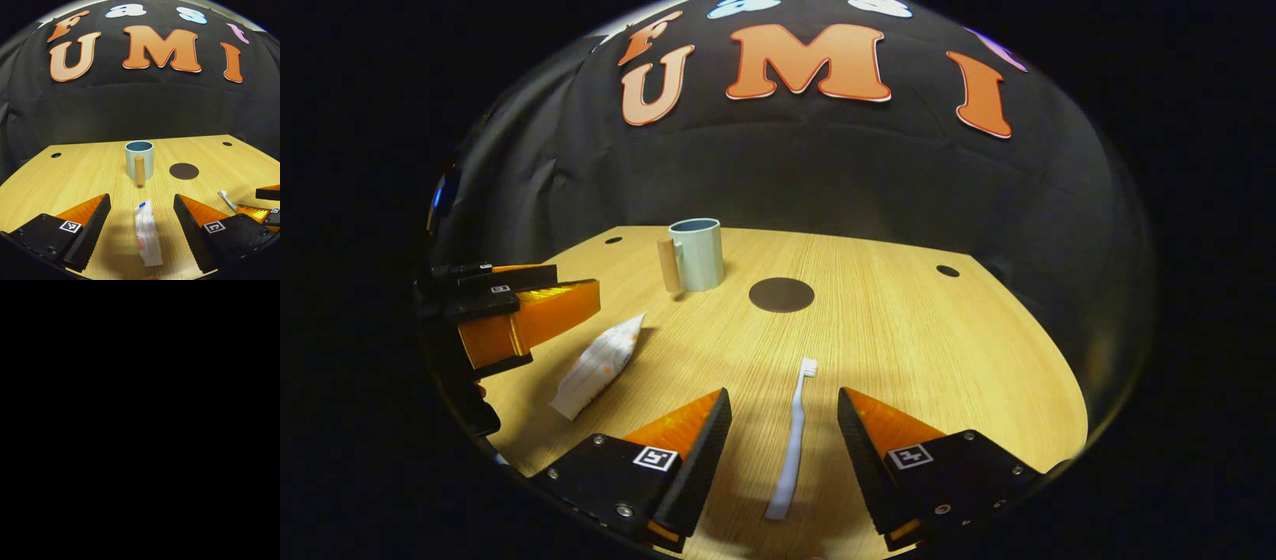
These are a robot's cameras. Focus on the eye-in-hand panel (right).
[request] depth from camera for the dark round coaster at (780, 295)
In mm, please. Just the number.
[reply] 349
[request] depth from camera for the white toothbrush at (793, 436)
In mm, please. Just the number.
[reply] 158
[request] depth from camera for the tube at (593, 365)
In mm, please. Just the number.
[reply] 178
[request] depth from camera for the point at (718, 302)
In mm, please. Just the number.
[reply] 324
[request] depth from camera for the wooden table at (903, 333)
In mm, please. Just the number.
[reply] 272
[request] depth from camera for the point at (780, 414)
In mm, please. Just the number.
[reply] 180
